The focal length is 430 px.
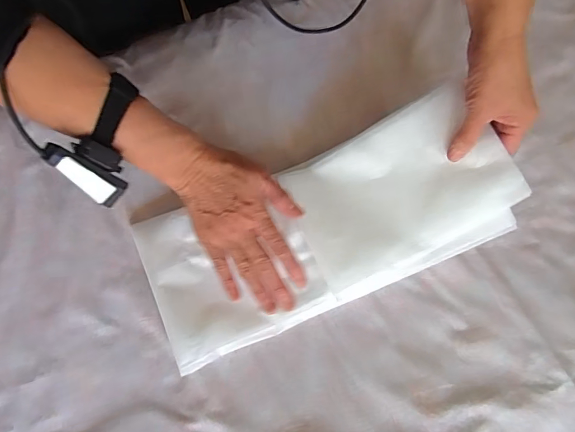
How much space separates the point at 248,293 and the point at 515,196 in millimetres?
285

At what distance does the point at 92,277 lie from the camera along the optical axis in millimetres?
459

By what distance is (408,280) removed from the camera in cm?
47.0

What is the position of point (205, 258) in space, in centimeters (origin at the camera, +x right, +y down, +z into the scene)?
(-8.8, 4.5, 46.0)

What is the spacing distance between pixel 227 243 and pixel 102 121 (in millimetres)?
157

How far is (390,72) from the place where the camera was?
0.531m

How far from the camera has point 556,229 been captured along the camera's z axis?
18.90 inches

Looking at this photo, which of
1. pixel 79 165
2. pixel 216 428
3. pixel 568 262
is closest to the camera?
pixel 79 165

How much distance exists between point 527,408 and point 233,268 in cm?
32.3

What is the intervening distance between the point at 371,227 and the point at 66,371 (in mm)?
348

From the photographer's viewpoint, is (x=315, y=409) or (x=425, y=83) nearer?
(x=315, y=409)

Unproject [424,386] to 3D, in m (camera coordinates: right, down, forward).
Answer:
(0.139, 0.173, 0.435)

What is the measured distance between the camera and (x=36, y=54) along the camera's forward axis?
1.090 feet

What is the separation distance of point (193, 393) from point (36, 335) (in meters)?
0.178

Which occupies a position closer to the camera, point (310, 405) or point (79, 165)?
point (79, 165)

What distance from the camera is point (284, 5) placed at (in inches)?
22.43

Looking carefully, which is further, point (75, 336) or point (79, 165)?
point (75, 336)

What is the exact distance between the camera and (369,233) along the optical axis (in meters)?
0.452

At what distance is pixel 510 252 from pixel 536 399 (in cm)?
15.1

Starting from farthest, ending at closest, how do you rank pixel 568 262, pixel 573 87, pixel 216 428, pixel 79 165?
1. pixel 573 87
2. pixel 568 262
3. pixel 216 428
4. pixel 79 165

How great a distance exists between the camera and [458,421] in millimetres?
423

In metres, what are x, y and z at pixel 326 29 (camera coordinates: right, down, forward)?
(0.047, -0.227, 0.521)

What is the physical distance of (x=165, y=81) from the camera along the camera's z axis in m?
0.518
